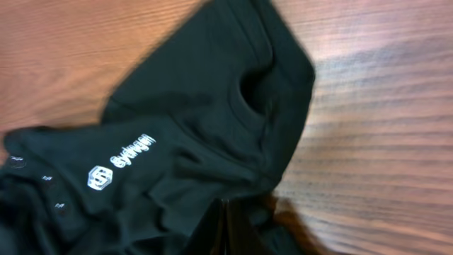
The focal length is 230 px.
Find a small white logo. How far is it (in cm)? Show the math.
Pixel: (101, 173)
Edges: (98, 190), (101, 166)
Apparent span = √((101 − 98)² + (190 − 166)²) = 24 px
True span ≈ 2.6 cm
Depth = focal length × true span ÷ apparent span = 230 × 2.6 ÷ 24 = 24.9 cm
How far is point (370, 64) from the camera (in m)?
0.152
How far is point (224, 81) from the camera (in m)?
0.191
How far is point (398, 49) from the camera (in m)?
0.146
